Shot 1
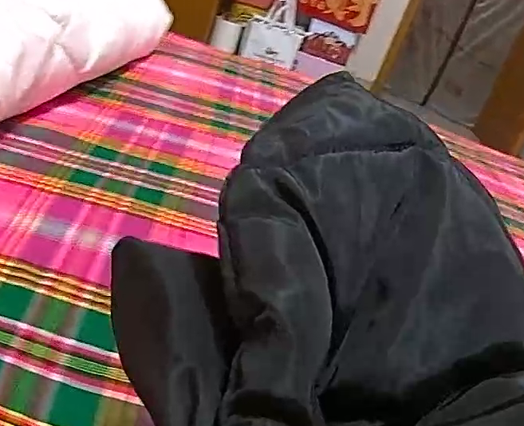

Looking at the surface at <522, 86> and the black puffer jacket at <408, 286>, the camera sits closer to the black puffer jacket at <408, 286>.
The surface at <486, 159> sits 110.4 cm from the camera.
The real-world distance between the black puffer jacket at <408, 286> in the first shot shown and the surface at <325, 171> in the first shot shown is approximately 3.5 cm.
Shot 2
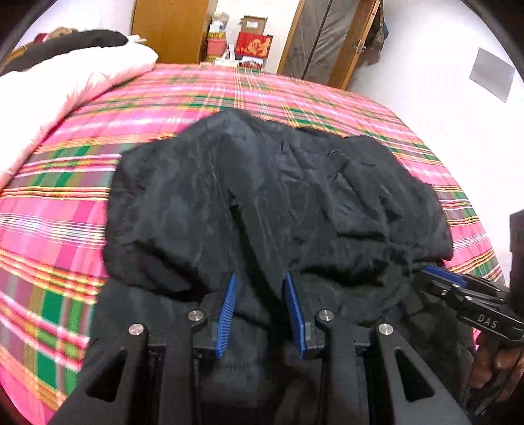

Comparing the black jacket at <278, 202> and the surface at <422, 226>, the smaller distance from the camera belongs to the black jacket at <278, 202>.
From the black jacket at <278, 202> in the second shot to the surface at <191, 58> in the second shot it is 225.4 cm.
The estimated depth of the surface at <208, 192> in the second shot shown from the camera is 13.9 cm.
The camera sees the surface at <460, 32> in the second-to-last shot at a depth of 277.0 cm.
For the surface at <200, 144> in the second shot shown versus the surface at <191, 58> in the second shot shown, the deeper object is the surface at <191, 58> in the second shot shown.
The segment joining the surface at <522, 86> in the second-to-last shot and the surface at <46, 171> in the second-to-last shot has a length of 253.0 cm.
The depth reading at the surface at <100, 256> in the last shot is 16.4 cm.
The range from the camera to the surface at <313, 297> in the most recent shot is 8.8 cm.
